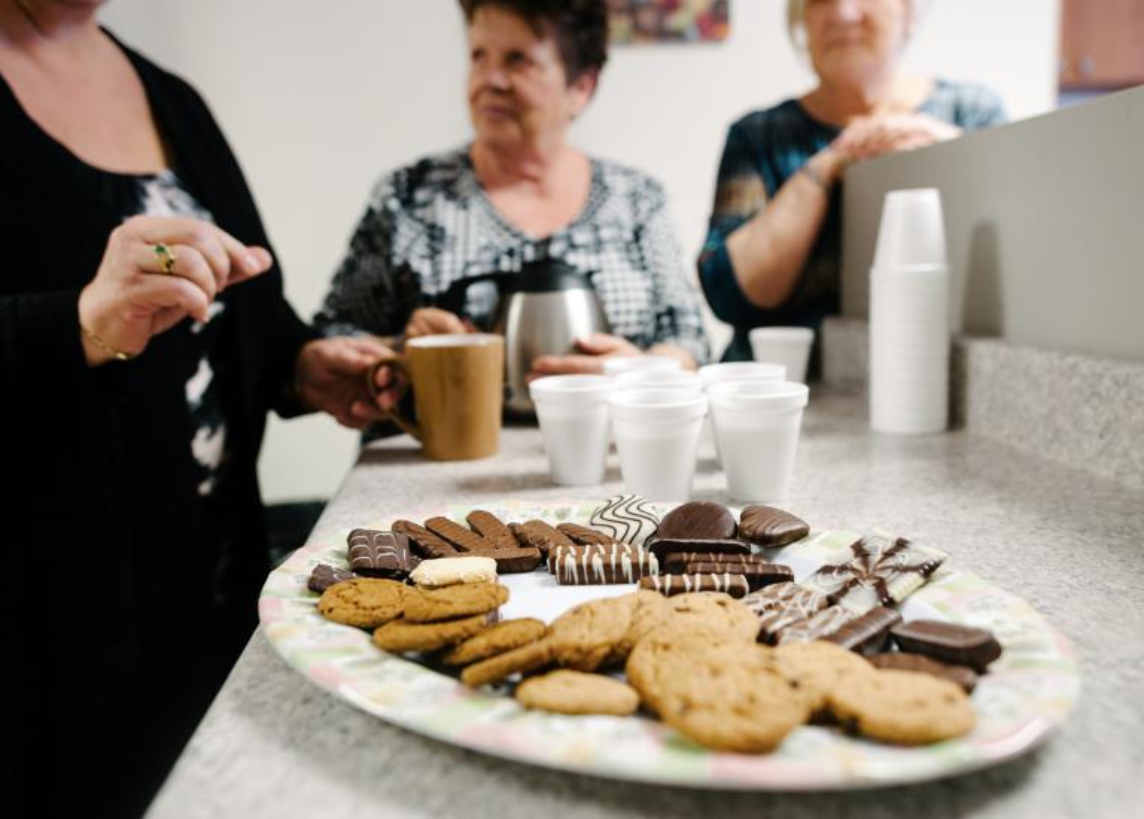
Question: How big is the plate of cookies at (671, 644) along its longest side? Round it. Reply in plain English.
Answer: Around 37 centimetres long.

Question: What is the real-world size of the decorative ceramic plate at (647, 740) at its longest? Round it. Reply in plain English.
Answer: Roughly 33 centimetres.

Question: distance from camera to the stainless steel coffee pot? Round it. Reply in plain English.
Answer: Estimated at 106 centimetres.

